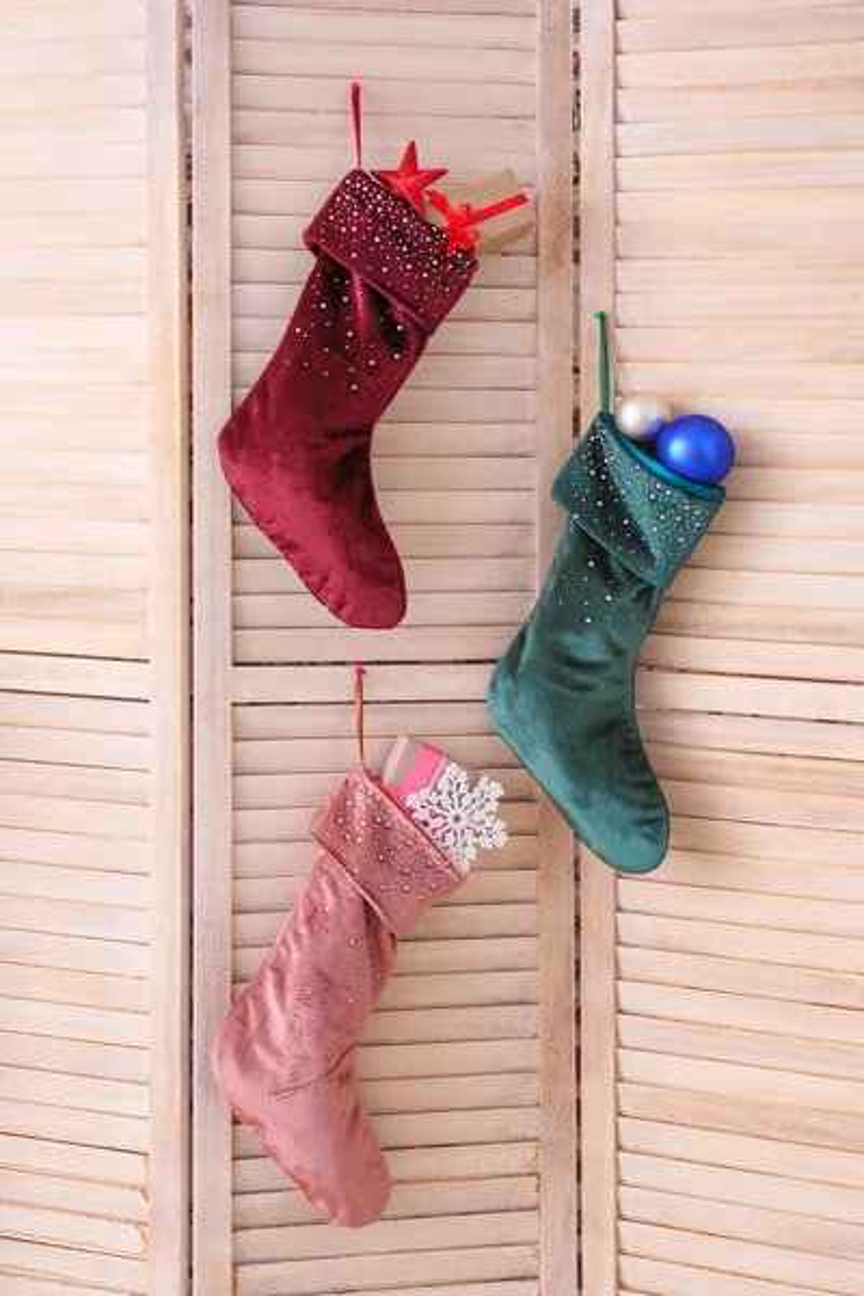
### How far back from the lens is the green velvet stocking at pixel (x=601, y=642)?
~5.4 feet.

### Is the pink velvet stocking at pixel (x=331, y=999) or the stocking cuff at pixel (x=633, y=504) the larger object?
The pink velvet stocking.

